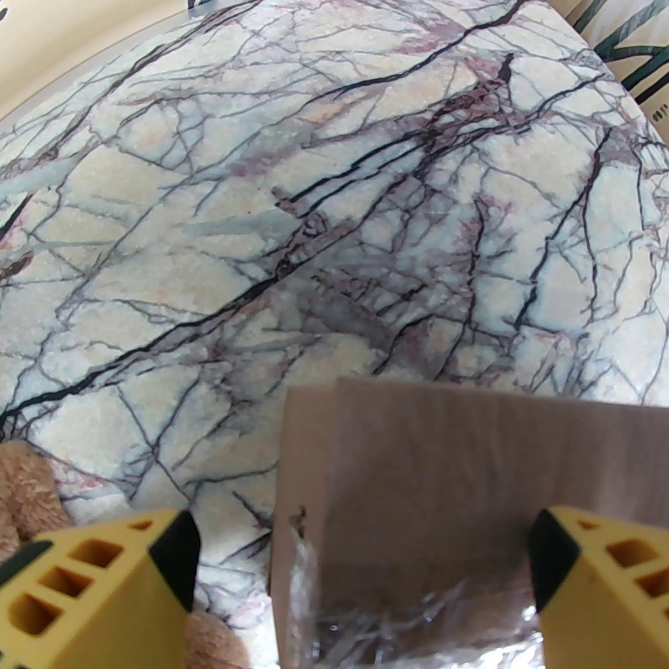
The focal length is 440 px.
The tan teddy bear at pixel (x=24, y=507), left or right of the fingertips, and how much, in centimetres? 17.1 centimetres left.
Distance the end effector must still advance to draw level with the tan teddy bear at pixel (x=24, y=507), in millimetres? 39 millimetres.
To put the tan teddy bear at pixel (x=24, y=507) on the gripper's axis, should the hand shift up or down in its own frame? Down.
